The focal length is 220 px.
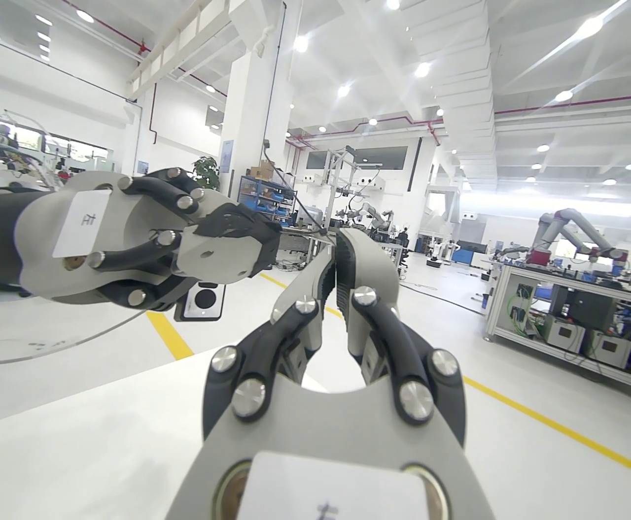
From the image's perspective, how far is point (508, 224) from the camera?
7709mm

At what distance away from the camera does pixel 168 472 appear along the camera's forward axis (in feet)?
0.883

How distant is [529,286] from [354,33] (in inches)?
318.32

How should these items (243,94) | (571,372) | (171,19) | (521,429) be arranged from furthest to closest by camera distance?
1. (171,19)
2. (243,94)
3. (571,372)
4. (521,429)

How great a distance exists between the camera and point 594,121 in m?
6.526

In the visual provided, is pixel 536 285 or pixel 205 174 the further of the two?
pixel 205 174

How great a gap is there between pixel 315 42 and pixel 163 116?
5.928 m

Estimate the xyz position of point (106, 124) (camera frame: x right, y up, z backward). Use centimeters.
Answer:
(-777.0, 405.6, -746.3)

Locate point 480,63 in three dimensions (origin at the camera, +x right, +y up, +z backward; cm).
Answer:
(457.8, 565.2, -690.5)

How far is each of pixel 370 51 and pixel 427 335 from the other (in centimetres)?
848.7

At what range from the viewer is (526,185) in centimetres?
789.3

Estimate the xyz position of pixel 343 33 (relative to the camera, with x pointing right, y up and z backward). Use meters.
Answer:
(0.258, 6.284, -6.560)

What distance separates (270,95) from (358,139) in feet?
16.727

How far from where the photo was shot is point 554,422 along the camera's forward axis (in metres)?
1.463

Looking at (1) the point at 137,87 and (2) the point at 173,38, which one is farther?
(1) the point at 137,87

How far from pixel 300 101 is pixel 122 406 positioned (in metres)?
10.566

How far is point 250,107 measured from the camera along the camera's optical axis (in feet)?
17.366

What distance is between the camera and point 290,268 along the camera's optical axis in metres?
4.011

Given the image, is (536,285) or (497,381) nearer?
(497,381)

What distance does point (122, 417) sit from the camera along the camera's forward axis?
0.322 meters

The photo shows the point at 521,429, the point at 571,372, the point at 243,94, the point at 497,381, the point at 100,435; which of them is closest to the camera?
the point at 100,435

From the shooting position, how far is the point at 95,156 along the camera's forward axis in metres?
7.059

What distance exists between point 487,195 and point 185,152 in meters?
11.873
